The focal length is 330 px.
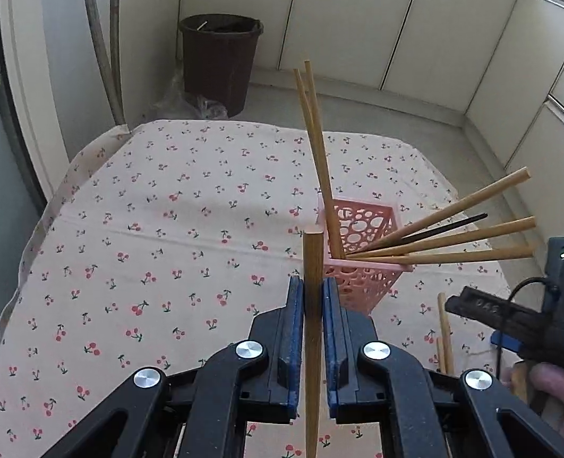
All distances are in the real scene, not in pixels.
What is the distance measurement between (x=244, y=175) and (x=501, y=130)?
39.92 inches

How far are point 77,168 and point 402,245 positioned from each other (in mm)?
449

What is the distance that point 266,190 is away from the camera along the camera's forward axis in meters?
0.422

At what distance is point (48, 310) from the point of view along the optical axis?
271mm

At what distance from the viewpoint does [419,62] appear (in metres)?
1.041

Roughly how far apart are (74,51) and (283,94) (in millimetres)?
831

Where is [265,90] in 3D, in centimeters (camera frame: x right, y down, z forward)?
(-7.1, -52.4, 117.0)

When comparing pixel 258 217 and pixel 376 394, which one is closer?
pixel 376 394

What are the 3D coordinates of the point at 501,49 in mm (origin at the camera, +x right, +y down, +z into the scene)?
(827, -683, 901)

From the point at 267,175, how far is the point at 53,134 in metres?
0.312

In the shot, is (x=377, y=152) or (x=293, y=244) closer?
(x=293, y=244)

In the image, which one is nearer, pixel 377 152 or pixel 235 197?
pixel 235 197

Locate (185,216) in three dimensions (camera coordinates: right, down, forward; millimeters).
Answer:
(-117, -14, 384)

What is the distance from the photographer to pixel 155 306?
30.4cm

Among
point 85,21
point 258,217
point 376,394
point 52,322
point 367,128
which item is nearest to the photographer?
point 376,394

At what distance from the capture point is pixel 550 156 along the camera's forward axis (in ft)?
2.310

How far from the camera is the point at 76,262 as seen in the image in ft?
1.033

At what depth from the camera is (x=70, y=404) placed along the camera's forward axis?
0.219 metres

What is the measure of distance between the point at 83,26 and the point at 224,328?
61.7 centimetres

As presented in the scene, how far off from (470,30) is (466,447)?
4.343ft

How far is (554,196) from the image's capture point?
2.275 ft

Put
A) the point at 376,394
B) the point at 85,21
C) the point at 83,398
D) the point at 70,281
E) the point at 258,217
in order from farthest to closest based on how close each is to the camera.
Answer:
the point at 85,21, the point at 258,217, the point at 70,281, the point at 83,398, the point at 376,394

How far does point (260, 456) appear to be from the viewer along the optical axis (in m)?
0.226
